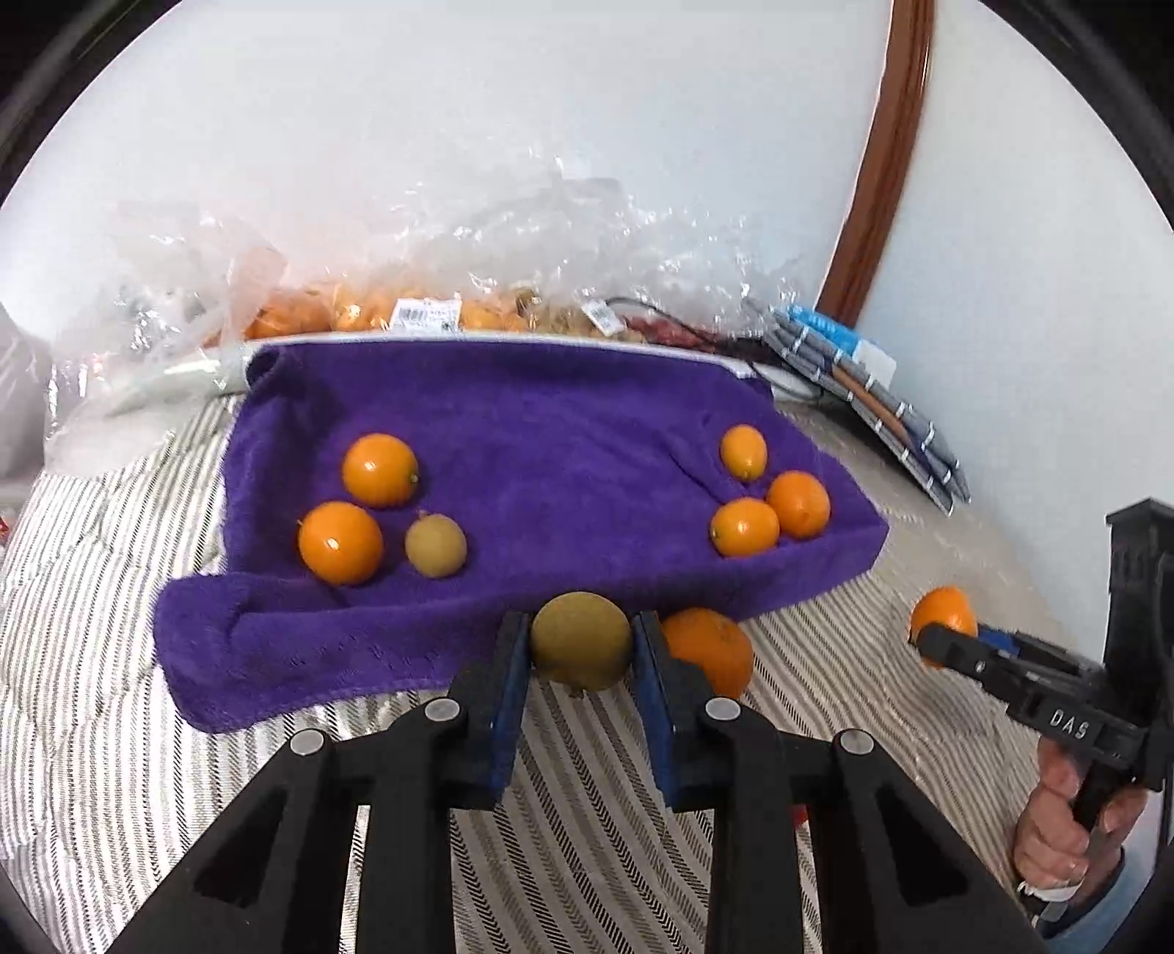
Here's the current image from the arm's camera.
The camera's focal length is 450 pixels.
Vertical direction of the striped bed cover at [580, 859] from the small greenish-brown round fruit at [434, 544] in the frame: down
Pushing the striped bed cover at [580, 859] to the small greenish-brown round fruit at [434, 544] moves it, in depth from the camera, farther
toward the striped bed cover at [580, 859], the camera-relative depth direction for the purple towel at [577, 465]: closer
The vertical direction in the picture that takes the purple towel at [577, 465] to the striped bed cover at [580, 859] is down.
